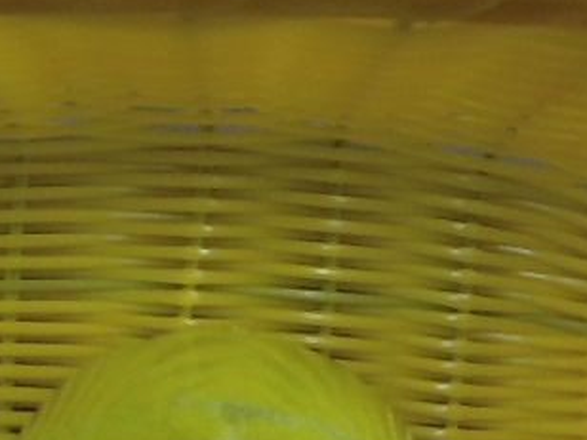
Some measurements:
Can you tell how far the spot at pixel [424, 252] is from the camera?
20.8cm.
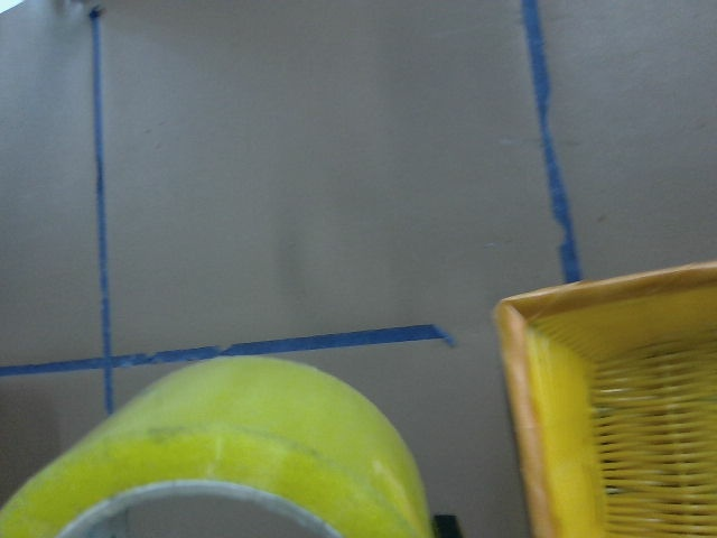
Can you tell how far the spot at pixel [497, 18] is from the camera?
35.4cm.
